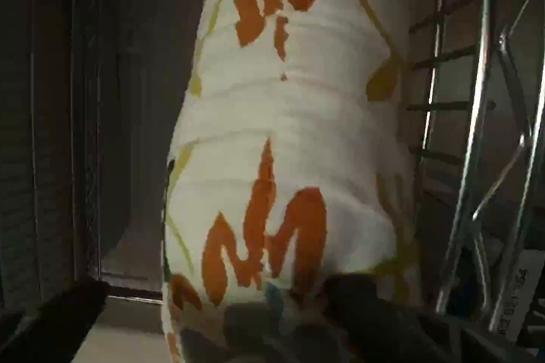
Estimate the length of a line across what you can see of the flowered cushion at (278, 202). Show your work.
True span: about 7.7 cm
Edges: (166, 202), (412, 202)
Span in pixels = 412 - 166 = 246 px
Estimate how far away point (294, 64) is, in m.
0.104
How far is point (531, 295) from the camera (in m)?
0.157
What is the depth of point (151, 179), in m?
0.738
